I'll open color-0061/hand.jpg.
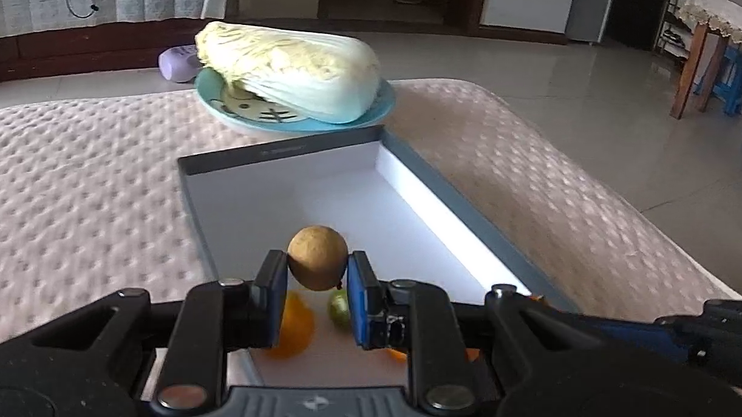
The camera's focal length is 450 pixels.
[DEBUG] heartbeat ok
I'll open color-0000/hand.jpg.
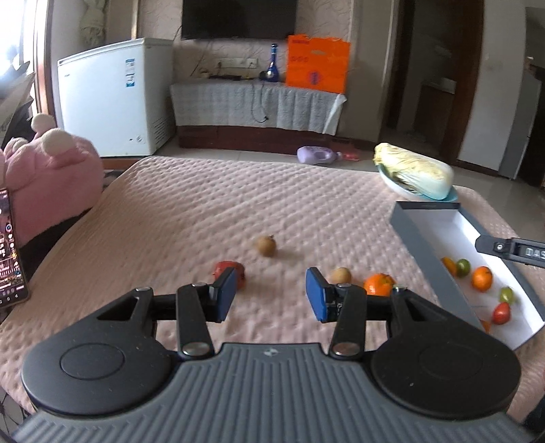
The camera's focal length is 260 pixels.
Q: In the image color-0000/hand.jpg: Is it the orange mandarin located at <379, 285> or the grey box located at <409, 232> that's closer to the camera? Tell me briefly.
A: The orange mandarin is nearer the lens.
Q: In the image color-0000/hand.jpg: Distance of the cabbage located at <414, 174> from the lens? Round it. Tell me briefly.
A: About 48 cm from the camera.
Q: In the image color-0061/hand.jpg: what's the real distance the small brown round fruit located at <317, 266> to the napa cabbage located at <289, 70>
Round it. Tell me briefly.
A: The distance is about 30 cm.
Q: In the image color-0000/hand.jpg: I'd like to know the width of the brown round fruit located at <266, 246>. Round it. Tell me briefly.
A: 3 cm, roughly.
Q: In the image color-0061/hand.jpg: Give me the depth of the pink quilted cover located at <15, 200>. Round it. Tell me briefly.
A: About 31 cm from the camera.
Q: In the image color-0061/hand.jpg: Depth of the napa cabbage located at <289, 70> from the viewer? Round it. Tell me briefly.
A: About 42 cm.
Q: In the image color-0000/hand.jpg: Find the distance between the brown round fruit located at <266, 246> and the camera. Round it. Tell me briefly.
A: Its depth is about 32 cm.
